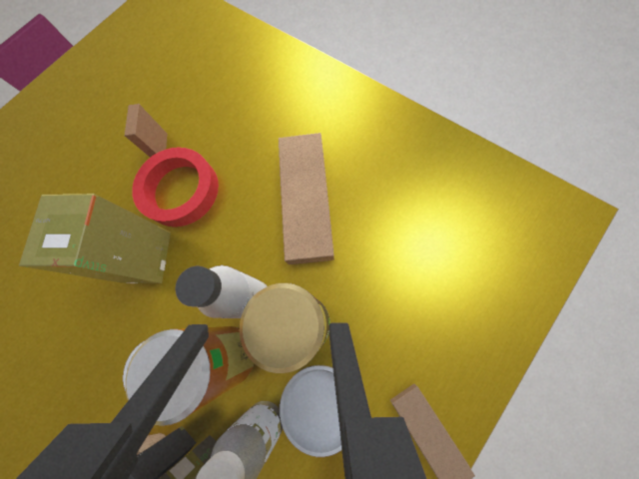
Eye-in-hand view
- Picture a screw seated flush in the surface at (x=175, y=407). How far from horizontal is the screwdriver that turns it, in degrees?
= 90
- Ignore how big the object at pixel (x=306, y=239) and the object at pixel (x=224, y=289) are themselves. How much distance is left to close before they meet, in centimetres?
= 4
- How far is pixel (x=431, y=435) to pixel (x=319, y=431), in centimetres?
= 11
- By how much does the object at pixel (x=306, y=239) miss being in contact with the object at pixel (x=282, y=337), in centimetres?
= 4
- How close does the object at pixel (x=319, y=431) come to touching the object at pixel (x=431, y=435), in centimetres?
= 3
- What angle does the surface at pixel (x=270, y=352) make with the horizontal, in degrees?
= 0
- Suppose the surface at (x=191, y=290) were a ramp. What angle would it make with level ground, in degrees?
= 0
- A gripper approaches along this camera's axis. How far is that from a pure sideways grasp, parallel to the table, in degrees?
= 73
